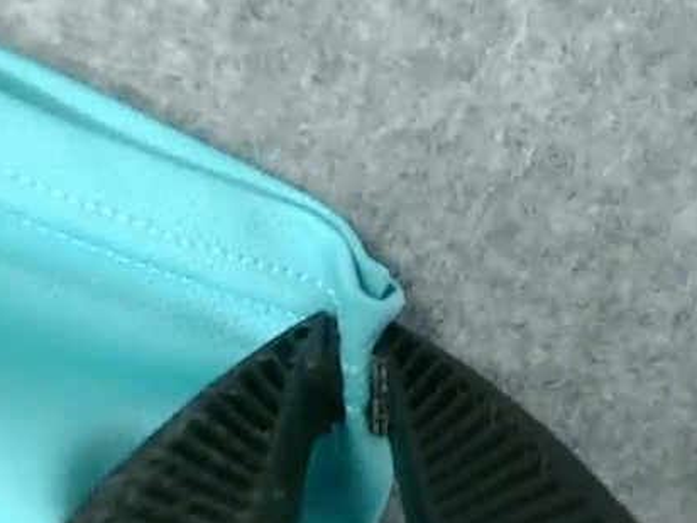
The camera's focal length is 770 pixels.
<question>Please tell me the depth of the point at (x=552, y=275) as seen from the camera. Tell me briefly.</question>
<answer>Maybe 128 mm.</answer>
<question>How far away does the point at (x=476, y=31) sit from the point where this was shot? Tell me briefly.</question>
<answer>The camera is 118 mm from the point at (x=476, y=31).</answer>
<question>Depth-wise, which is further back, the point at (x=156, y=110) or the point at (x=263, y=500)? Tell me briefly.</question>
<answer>My answer is the point at (x=156, y=110).</answer>
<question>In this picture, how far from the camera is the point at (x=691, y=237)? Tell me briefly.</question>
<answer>Maybe 128 mm.</answer>
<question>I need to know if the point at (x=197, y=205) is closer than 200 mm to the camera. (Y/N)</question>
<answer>Y</answer>
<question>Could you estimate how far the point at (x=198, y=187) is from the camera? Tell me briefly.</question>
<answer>Around 118 mm.</answer>
